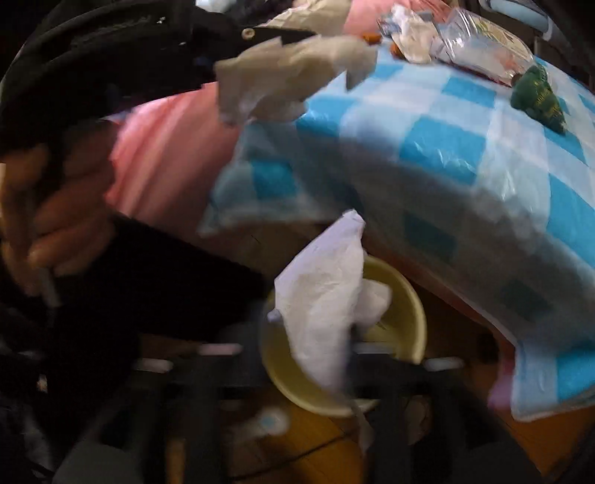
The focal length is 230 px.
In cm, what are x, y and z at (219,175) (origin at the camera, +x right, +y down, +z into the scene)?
(-10.4, -9.9, 28.0)

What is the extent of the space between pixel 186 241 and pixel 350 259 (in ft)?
0.92

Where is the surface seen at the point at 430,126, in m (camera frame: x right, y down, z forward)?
(0.098, -0.091, 0.130)

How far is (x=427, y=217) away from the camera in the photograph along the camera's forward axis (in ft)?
0.44

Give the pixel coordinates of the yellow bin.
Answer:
(409, 298)

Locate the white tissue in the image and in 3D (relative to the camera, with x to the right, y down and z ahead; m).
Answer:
(324, 294), at (0.011, 0.018, 0.094)

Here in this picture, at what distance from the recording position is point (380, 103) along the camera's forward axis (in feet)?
0.52

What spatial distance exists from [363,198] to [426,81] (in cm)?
15.1

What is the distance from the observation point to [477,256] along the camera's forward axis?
113 mm

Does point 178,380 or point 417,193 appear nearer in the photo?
point 178,380

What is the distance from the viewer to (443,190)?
0.367ft

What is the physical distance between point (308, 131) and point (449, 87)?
153mm

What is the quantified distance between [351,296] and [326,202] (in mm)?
184

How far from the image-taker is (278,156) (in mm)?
251

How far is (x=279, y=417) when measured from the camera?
1.409 feet

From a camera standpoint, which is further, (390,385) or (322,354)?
(322,354)

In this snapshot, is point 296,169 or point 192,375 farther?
point 296,169

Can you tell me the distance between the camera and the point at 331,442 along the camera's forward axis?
1.195 feet

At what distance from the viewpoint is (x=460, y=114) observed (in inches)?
4.92
